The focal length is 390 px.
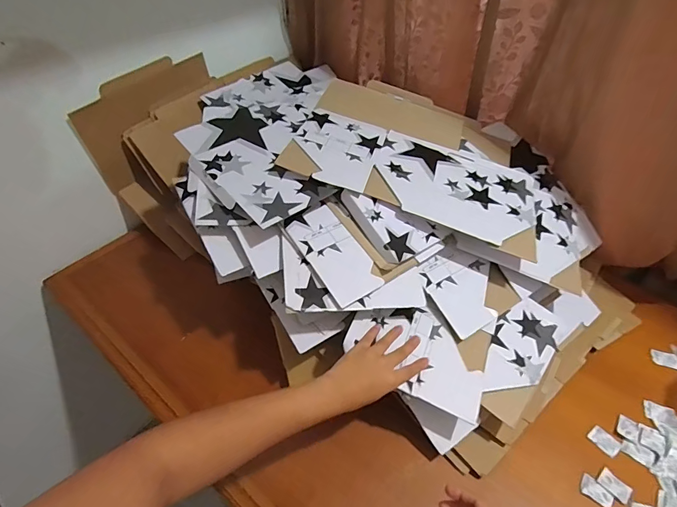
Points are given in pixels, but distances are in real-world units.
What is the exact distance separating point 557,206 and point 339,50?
0.652 metres

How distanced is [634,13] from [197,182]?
2.195 feet

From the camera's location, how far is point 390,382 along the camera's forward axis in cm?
49.4

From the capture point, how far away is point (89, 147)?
2.647ft

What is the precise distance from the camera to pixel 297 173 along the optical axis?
60.5cm

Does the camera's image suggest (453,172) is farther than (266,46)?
No

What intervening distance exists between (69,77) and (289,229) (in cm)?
57.8

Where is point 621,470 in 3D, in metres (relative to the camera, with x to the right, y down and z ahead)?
(0.404, 0.309, 0.559)

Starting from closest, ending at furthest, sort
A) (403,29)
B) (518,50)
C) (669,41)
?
1. (669,41)
2. (518,50)
3. (403,29)

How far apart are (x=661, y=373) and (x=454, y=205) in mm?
462

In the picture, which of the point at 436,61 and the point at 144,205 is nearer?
the point at 436,61

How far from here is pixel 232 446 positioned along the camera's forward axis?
38.1 centimetres

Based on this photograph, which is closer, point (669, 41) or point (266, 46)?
point (669, 41)

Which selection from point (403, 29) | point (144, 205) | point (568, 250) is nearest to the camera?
point (568, 250)

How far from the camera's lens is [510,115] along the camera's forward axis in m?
0.826

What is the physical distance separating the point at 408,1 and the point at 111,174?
72.3 cm

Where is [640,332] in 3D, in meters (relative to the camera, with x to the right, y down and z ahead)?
(0.557, 0.147, 0.724)

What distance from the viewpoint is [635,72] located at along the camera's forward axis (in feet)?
1.885

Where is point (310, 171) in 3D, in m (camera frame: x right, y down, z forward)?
(-0.043, -0.127, 0.602)

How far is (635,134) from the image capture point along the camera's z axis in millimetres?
621

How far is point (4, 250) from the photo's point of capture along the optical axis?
1.177 metres

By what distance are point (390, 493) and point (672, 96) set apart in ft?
2.269

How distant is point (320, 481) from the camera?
1.797 ft
